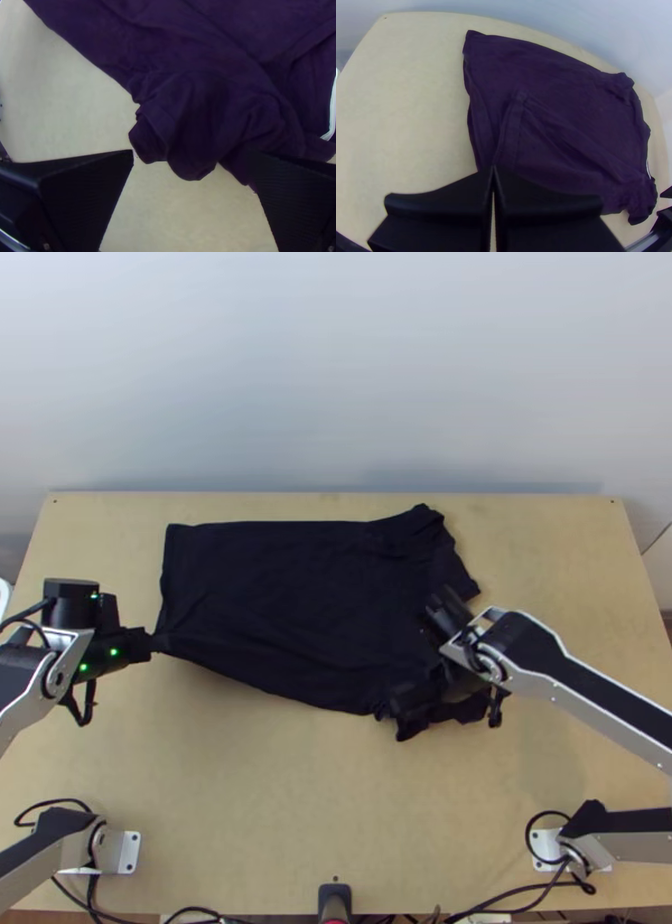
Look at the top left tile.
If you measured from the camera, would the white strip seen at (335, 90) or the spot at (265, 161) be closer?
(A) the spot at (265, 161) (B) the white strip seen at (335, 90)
A
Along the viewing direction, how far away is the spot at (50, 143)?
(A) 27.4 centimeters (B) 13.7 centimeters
A
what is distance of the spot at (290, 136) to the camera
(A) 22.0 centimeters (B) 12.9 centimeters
B
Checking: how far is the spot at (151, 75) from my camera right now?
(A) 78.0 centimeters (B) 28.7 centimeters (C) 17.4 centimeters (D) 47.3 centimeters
C
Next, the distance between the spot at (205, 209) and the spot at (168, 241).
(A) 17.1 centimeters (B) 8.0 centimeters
B
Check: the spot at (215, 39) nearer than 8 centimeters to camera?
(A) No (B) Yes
A
